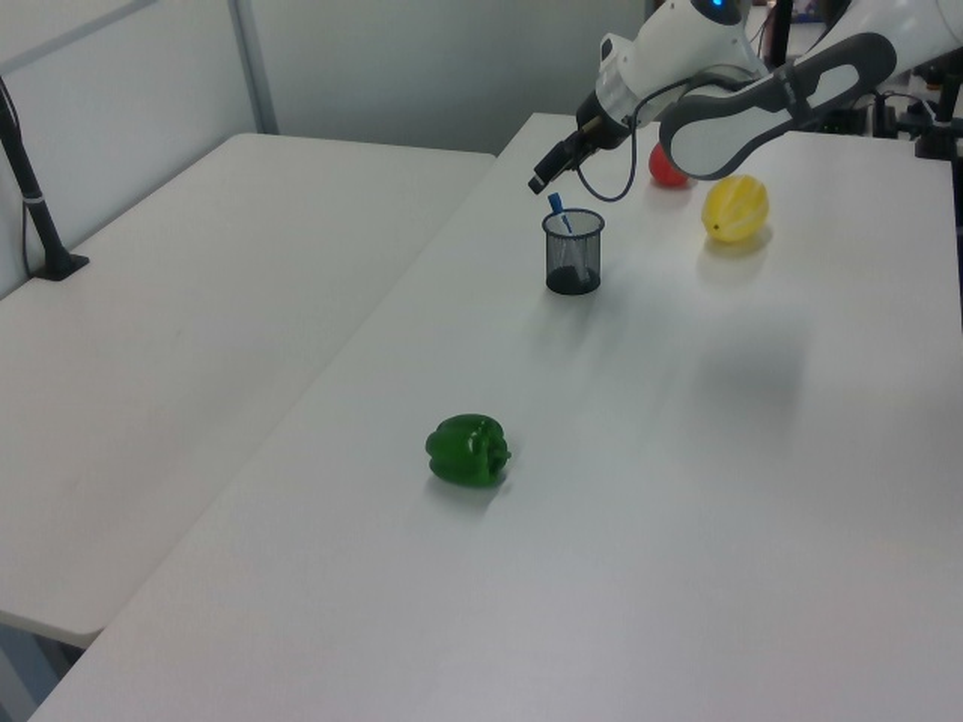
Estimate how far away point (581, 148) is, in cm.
119.8
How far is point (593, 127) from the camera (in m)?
1.170
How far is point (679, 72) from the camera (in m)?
1.064
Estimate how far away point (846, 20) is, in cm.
92.7
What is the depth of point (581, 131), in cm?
118.6
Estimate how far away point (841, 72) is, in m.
0.926
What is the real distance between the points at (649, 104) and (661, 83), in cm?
3.3
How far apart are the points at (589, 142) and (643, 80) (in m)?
0.122
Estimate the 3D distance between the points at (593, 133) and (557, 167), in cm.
6.3
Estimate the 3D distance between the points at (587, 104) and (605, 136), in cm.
4.6
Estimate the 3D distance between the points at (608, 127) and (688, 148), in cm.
16.5
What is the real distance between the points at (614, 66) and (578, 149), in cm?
12.2
